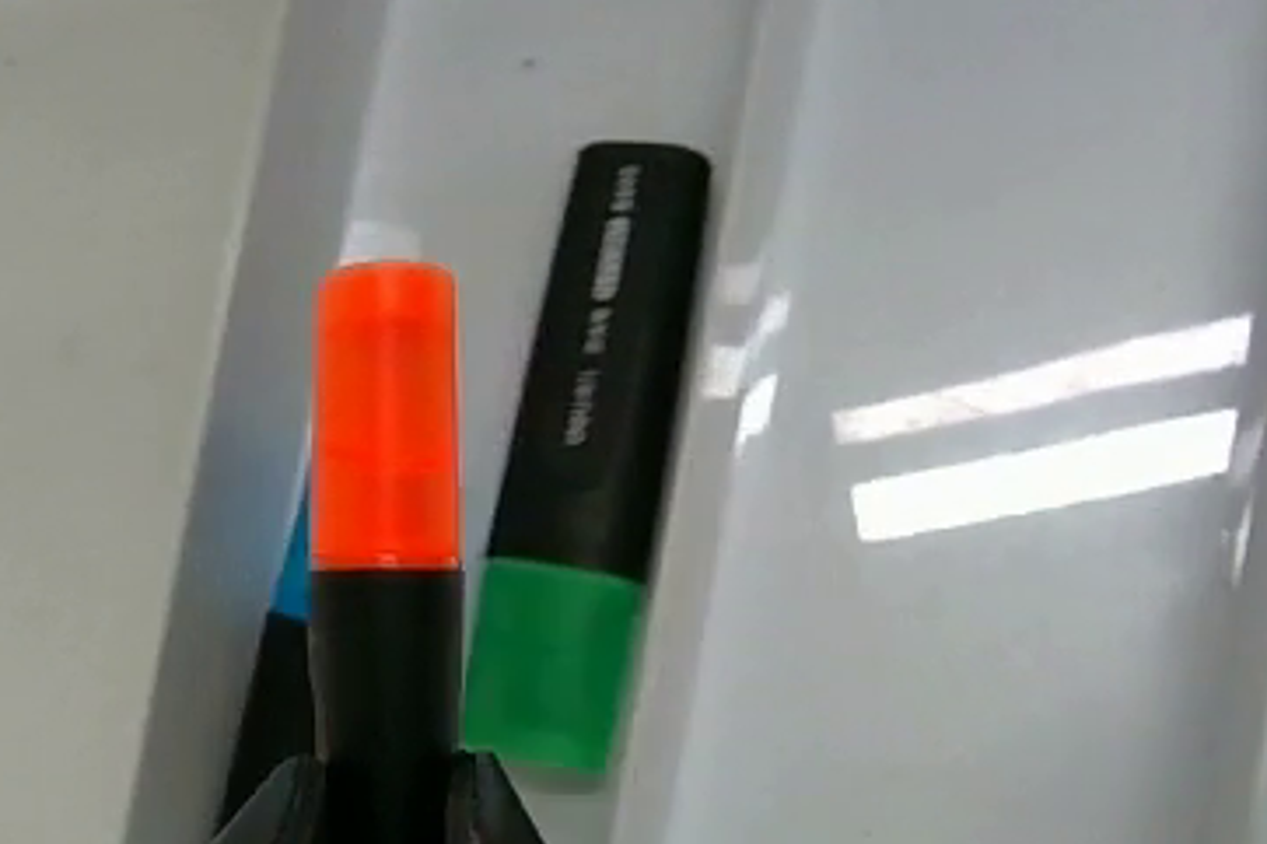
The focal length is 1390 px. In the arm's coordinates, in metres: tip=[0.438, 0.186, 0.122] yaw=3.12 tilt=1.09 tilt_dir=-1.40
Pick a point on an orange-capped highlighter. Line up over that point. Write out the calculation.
Orange-capped highlighter: pixel (386, 422)
Going straight down, the gripper lands at: (396, 788)
Offset right in the image ≈ 0.004 m
Offset up in the image ≈ 0.037 m
Image right, in the arm's axes = (cos(yaw), sin(yaw)) = (cos(3.12), sin(3.12)) = (-1.000, 0.022)
Image up, in the arm's axes = (-sin(yaw), cos(yaw)) = (-0.022, -1.000)
Move = offset right × image right + offset up × image up = 0.004 × (-1.000, 0.022) + 0.037 × (-0.022, -1.000) = (-0.005, -0.037) m
Goal = tip + move = (0.438, 0.186) + (-0.005, -0.037) = (0.433, 0.149) m
Distance to move = √((-0.005)² + (-0.037)²) = 0.037 m
Lined up to begin with (within 0.02 m)? 0.037 ≥ 0.02, so no
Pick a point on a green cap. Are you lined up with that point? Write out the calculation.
Green cap: pixel (558, 632)
Going straight down, the gripper lands at: (396, 788)
Offset right in the image ≈ -0.003 m
Offset up in the image ≈ 0.029 m
Image right, in the arm's axes = (cos(yaw), sin(yaw)) = (cos(3.12), sin(3.12)) = (-1.000, 0.022)
Image up, in the arm's axes = (-sin(yaw), cos(yaw)) = (-0.022, -1.000)
Move = offset right × image right + offset up × image up = -0.003 × (-1.000, 0.022) + 0.029 × (-0.022, -1.000) = (0.002, -0.029) m
Goal = tip + move = (0.438, 0.186) + (0.002, -0.029) = (0.440, 0.157) m
Distance to move = √(0.002² + (-0.029)²) = 0.029 m
Lined up (within 0.02 m)? 0.029 ≥ 0.02, so no
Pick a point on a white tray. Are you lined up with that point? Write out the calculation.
White tray: pixel (1009, 29)
Going straight down, the gripper lands at: (396, 788)
Offset right in the image ≈ 0.073 m
Offset up in the image ≈ 0.124 m
Image right, in the arm's axes = (cos(yaw), sin(yaw)) = (cos(3.12), sin(3.12)) = (-1.000, 0.022)
Image up, in the arm's axes = (-sin(yaw), cos(yaw)) = (-0.022, -1.000)
Move = offset right × image right + offset up × image up = 0.073 × (-1.000, 0.022) + 0.124 × (-0.022, -1.000) = (-0.076, -0.122) m
Goal = tip + move = (0.438, 0.186) + (-0.076, -0.122) = (0.362, 0.064) m
Distance to move = √((-0.076)² + (-0.122)²) = 0.144 m
Lined up (within 0.02 m)? 0.144 ≥ 0.02, so no
